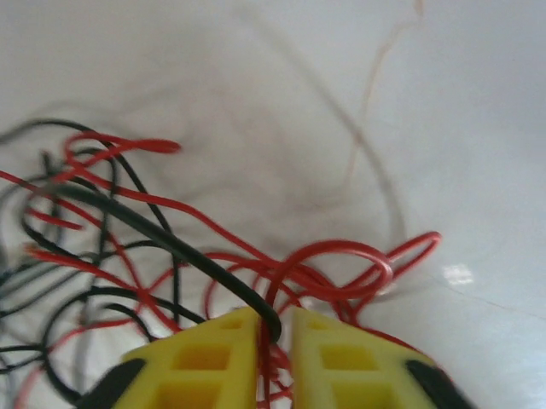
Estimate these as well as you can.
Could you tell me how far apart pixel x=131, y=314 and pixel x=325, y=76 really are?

Looks like 0.156 meters.

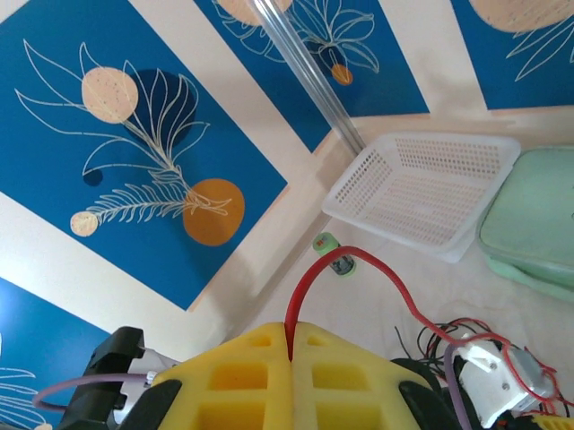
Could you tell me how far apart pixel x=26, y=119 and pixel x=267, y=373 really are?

Looks like 0.734 meters.

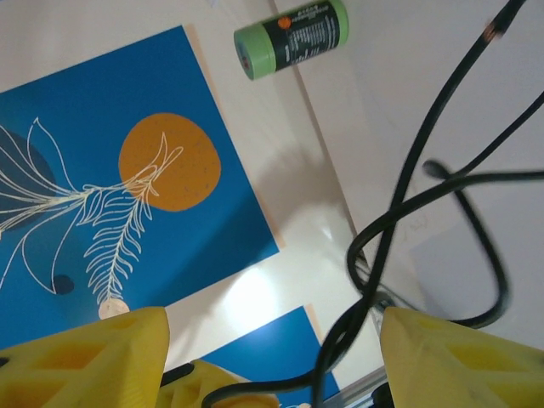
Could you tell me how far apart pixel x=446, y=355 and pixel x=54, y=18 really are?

Looks like 0.614 meters.

